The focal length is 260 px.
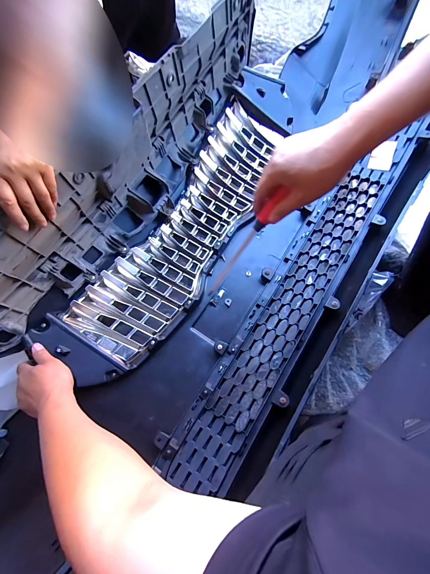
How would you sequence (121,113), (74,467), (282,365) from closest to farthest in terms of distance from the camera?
(74,467)
(121,113)
(282,365)

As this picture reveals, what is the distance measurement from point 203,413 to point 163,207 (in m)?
0.45

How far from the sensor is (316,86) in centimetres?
69.8

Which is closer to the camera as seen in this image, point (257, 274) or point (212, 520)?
point (212, 520)

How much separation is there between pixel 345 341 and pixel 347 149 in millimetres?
438

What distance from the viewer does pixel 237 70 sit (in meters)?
0.66

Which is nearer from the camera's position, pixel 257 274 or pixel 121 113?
pixel 121 113

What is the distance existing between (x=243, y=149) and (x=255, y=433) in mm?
653

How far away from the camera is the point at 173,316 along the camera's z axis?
58.3 centimetres

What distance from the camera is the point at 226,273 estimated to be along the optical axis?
0.63 meters

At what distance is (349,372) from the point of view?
597 mm

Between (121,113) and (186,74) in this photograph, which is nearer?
(121,113)

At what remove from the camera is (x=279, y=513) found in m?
0.17

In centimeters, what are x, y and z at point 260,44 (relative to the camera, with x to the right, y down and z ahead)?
(13.5, -72.0, 79.9)

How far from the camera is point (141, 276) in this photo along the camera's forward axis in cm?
60.7

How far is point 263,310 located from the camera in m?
0.57

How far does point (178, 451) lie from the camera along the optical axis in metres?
0.46

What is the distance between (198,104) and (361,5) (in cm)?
48.1

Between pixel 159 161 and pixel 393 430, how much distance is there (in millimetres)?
634

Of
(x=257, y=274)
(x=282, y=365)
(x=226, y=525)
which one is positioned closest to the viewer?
(x=226, y=525)

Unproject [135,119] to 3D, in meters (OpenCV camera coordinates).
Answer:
(-0.138, -0.291, 0.462)

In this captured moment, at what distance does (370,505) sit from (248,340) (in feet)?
1.37

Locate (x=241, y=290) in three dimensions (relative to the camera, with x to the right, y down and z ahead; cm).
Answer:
(6.0, 0.9, 62.0)
